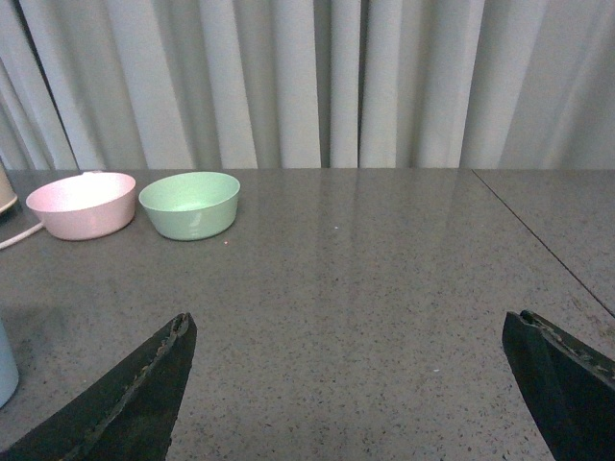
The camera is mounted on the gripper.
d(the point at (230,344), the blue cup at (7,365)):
6.0 inches
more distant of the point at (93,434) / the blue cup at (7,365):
the blue cup at (7,365)
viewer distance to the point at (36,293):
14.3 inches
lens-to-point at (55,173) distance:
25.9 inches
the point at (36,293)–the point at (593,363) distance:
17.0 inches
